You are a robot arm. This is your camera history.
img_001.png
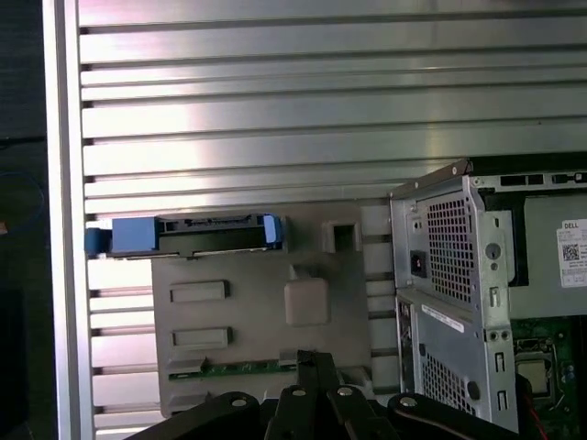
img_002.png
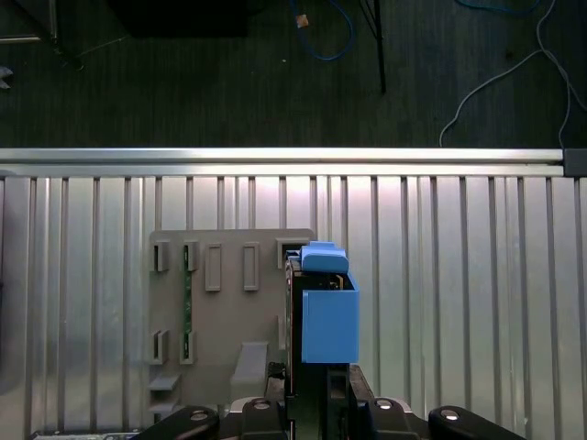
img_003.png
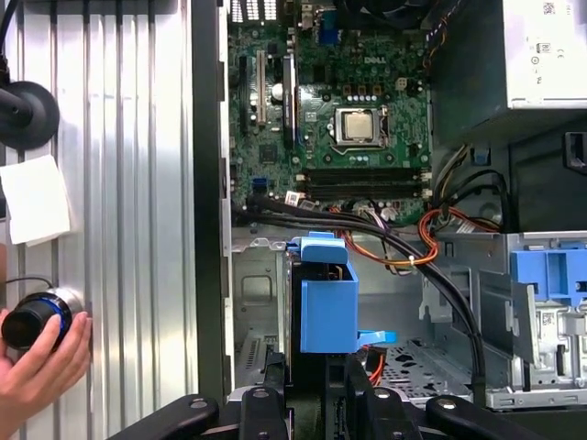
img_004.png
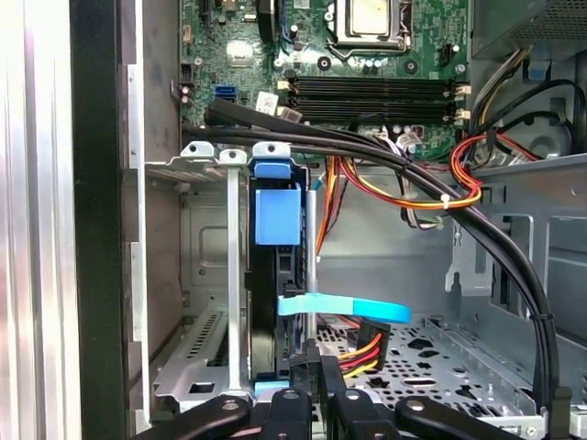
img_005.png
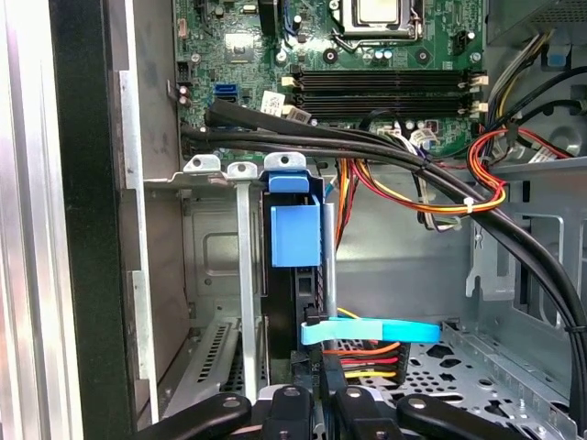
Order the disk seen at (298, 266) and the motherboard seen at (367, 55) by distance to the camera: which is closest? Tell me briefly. the disk
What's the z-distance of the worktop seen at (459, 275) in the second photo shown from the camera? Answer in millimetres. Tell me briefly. The worktop seen at (459, 275) in the second photo shown sits about 473 mm away.
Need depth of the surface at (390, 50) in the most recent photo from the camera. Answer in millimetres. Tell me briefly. I'd estimate 288 mm.
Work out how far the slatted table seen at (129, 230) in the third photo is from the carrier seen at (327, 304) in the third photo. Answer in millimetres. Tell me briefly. Somewhere around 384 mm.
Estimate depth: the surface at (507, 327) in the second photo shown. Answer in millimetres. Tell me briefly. 473 mm or so.
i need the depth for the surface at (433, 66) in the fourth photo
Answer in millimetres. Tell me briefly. I'd estimate 313 mm.
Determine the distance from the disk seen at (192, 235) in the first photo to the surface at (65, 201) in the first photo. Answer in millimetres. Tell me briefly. ~235 mm
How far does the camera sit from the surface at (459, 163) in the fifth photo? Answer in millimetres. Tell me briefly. It's about 300 mm away.
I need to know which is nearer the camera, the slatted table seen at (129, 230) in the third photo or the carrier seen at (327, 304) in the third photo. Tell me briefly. The carrier is in front.
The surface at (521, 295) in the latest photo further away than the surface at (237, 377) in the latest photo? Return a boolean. true
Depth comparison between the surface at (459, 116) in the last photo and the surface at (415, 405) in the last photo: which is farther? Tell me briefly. The more distant is the surface at (459, 116) in the last photo.
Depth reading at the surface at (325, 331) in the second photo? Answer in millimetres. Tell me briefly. Approximately 123 mm.
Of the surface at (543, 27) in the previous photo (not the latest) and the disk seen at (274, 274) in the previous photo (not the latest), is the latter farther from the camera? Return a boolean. false
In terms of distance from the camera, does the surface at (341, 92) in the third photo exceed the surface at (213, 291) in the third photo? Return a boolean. true
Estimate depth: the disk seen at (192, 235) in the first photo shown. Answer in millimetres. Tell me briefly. About 224 mm.
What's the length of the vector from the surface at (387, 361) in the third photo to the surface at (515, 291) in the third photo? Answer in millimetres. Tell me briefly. The distance is about 168 mm.
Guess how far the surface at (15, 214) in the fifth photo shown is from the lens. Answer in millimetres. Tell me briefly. 298 mm.
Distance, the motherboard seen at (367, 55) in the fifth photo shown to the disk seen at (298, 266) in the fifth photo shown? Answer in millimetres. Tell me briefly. Straight line: 209 mm.
